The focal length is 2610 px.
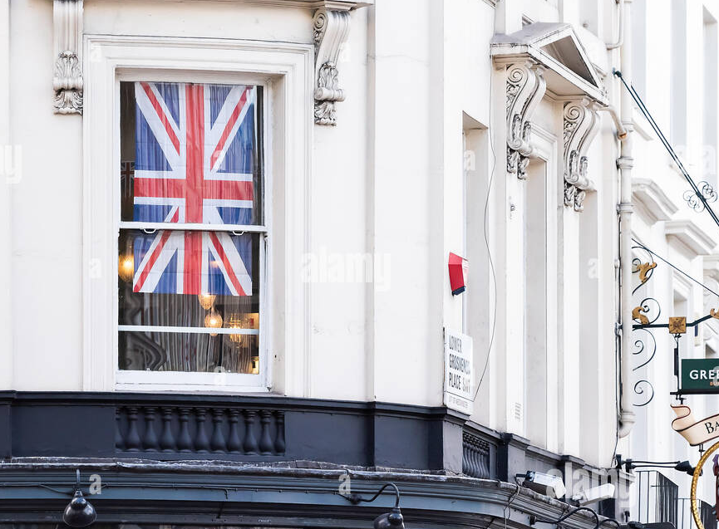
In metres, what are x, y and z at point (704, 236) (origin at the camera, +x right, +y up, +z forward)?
(4.15, 0.34, 31.36)

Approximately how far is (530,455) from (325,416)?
12.1ft

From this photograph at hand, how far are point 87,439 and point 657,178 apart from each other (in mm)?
10812

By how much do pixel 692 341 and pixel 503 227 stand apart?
27.2 feet

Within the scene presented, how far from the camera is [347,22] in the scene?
71.9ft

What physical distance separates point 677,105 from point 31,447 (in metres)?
12.9

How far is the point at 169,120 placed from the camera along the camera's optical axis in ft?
72.4

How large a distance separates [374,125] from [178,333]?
243 centimetres

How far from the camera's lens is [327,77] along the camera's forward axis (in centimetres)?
2197

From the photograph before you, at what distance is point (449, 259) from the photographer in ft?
73.1

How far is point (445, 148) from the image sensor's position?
22383 millimetres

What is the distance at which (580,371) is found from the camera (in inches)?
1050

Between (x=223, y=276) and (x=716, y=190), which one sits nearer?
(x=223, y=276)

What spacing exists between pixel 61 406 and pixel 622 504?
8.03 metres

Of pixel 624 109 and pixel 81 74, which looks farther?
pixel 624 109

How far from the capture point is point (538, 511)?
23522 mm

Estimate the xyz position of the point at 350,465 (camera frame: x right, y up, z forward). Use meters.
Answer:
(-0.08, -1.67, 21.58)

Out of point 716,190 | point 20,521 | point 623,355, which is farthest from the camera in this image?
point 716,190

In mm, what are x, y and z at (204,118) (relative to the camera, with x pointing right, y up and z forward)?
(-1312, 1241, 22126)

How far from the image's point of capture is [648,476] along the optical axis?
28.0 meters

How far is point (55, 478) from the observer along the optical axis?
20572mm

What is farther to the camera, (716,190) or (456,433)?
(716,190)

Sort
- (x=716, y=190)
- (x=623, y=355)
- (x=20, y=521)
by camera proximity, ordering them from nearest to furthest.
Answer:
(x=20, y=521), (x=623, y=355), (x=716, y=190)
